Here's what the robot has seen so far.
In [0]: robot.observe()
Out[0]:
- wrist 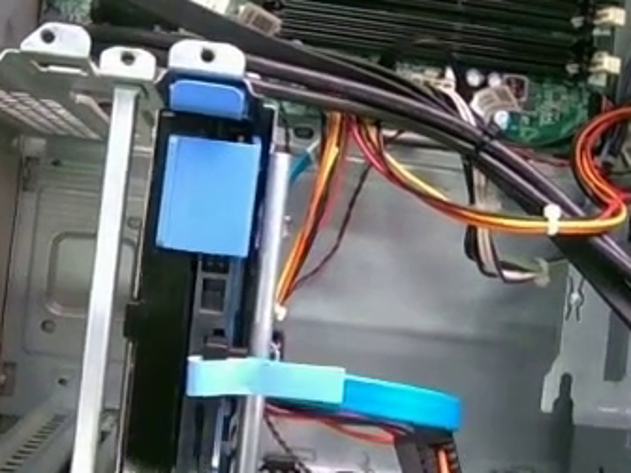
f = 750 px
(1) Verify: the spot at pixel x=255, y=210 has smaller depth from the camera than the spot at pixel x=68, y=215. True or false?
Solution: True
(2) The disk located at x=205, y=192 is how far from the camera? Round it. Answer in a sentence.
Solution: The disk located at x=205, y=192 has a depth from the camera of 17 cm.
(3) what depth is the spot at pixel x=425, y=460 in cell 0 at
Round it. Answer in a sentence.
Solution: From the lens, the spot at pixel x=425, y=460 in cell 0 is about 19 cm away.
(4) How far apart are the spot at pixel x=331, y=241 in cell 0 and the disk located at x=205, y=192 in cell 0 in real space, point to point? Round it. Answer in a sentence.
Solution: From the spot at pixel x=331, y=241 in cell 0 to the disk located at x=205, y=192 in cell 0 it is 17 cm.
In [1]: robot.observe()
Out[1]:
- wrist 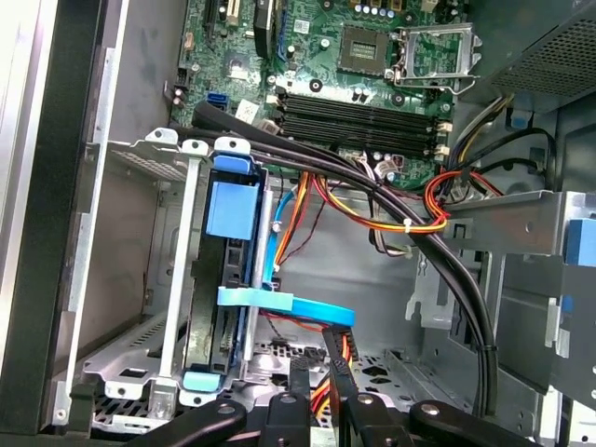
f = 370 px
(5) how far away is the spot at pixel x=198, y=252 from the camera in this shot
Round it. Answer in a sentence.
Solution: The camera sees the spot at pixel x=198, y=252 at a depth of 18 cm.
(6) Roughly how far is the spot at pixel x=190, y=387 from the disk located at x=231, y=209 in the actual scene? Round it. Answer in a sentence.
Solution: A straight line from the spot at pixel x=190, y=387 to the disk located at x=231, y=209 would be 9 cm long.
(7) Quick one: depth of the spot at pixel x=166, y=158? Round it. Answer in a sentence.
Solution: From where the picture was taken, the spot at pixel x=166, y=158 is about 21 cm away.
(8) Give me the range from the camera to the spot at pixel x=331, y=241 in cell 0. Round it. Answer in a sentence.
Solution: Relative to the camera, the spot at pixel x=331, y=241 in cell 0 sits at a depth of 33 cm.
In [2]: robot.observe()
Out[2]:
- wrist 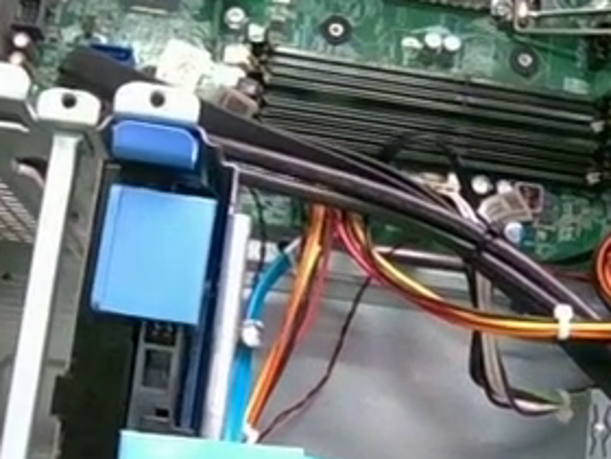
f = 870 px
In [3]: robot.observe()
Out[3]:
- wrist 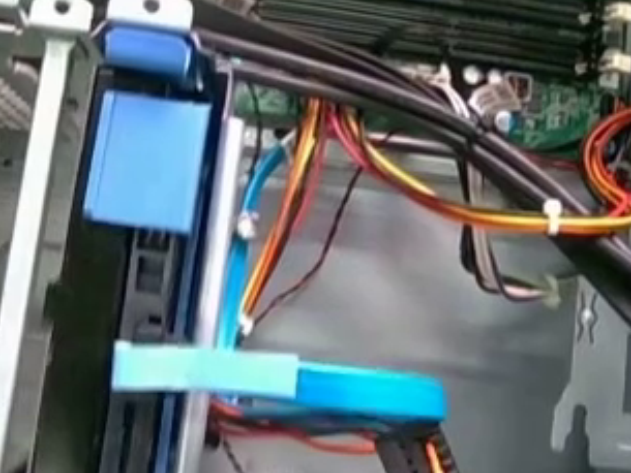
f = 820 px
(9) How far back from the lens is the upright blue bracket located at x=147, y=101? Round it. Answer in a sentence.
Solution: The camera depth at the upright blue bracket located at x=147, y=101 is 17 cm.
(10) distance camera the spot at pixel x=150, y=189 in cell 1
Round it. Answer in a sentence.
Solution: The spot at pixel x=150, y=189 in cell 1 has a depth from the camera of 30 cm.
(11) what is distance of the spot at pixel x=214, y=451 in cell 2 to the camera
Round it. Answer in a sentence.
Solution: The photo places the spot at pixel x=214, y=451 in cell 2 at a depth of 16 cm.
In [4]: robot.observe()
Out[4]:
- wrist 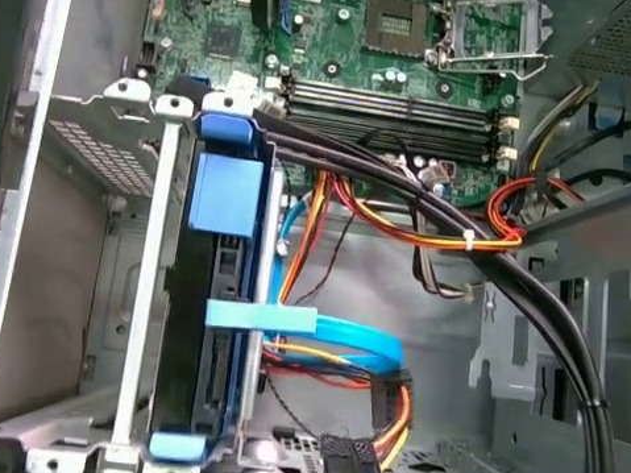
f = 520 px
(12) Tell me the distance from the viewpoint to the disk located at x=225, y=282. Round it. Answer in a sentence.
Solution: The disk located at x=225, y=282 is at a depth of 18 cm.
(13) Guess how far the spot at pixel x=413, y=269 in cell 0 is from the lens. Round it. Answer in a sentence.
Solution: The spot at pixel x=413, y=269 in cell 0 is at a depth of 34 cm.
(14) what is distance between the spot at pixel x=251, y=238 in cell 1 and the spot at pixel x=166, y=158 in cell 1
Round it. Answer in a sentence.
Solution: The Euclidean distance from the spot at pixel x=251, y=238 in cell 1 to the spot at pixel x=166, y=158 in cell 1 measures 7 cm.
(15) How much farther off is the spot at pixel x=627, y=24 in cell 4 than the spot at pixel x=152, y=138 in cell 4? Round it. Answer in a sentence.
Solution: The spot at pixel x=627, y=24 in cell 4 is farther from the camera than the spot at pixel x=152, y=138 in cell 4 by 7 cm.
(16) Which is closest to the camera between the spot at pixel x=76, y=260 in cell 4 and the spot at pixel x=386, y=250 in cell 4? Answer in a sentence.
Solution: Looking at the spot at pixel x=76, y=260 in cell 4 and the spot at pixel x=386, y=250 in cell 4, the camera sits closer to the spot at pixel x=76, y=260 in cell 4.
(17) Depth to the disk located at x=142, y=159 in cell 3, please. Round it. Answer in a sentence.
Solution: The range from the camera to the disk located at x=142, y=159 in cell 3 is 16 cm.
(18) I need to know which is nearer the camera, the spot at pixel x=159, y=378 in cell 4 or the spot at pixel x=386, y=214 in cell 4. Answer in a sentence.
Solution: When the spot at pixel x=159, y=378 in cell 4 and the spot at pixel x=386, y=214 in cell 4 are compared by distance to the camera, the closer is the spot at pixel x=159, y=378 in cell 4.
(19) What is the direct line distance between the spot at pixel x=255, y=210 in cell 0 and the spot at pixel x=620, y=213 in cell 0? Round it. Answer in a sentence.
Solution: Going straight from the spot at pixel x=255, y=210 in cell 0 to the spot at pixel x=620, y=213 in cell 0 covers 14 cm.
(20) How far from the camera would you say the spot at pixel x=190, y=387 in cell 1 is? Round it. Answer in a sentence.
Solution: The distance from the camera to the spot at pixel x=190, y=387 in cell 1 is 17 cm.
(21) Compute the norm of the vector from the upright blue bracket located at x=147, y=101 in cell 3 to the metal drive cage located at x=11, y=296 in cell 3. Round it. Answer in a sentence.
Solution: From the upright blue bracket located at x=147, y=101 in cell 3 to the metal drive cage located at x=11, y=296 in cell 3 it is 5 cm.
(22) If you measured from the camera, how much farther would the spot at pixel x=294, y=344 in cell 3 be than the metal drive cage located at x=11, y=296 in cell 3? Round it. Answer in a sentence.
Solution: The extra depth of the spot at pixel x=294, y=344 in cell 3 over the metal drive cage located at x=11, y=296 in cell 3 is 16 cm.
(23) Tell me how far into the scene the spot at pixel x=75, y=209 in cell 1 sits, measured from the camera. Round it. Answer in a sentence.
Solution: Looking through the camera, the spot at pixel x=75, y=209 in cell 1 is about 16 cm away.
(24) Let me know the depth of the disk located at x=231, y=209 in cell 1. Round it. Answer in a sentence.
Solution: The distance between the lens and the disk located at x=231, y=209 in cell 1 is 18 cm.
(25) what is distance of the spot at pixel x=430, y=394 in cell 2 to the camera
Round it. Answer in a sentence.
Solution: In camera coordinates, the spot at pixel x=430, y=394 in cell 2 has a depth of 33 cm.
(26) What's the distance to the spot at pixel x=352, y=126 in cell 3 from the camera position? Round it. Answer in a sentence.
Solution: The camera is separated from the spot at pixel x=352, y=126 in cell 3 by 25 cm.
